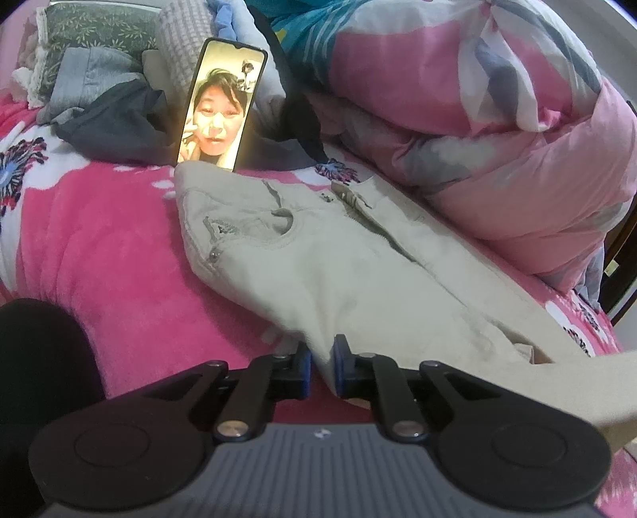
[INFO] the bulky pink quilt at (478, 119) camera depth (centimetres): 38.1
[INFO] the surface at (132, 174) distance from the lit phone at (221, 105) (centimetres): 12.6
[INFO] closest to lens, the lit phone at (221, 105) or the surface at (132, 174): surface at (132, 174)
[INFO] the surface at (254, 95)-the surface at (411, 138) closer to camera: surface at (254, 95)
